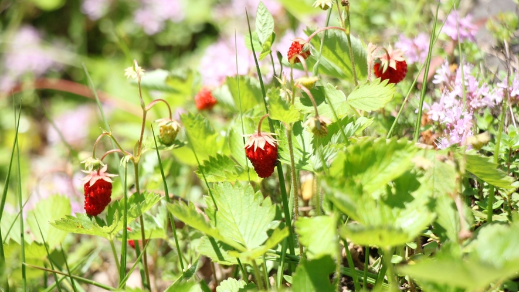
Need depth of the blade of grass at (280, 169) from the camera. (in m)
0.224 meters.

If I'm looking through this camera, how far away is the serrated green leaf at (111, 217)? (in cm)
21.9 centimeters.

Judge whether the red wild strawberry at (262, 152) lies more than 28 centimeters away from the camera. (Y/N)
N.

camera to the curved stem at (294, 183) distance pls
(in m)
0.214 meters.

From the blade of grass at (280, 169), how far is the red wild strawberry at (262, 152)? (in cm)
1.5 centimeters.

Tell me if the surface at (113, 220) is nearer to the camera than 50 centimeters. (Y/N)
Y.

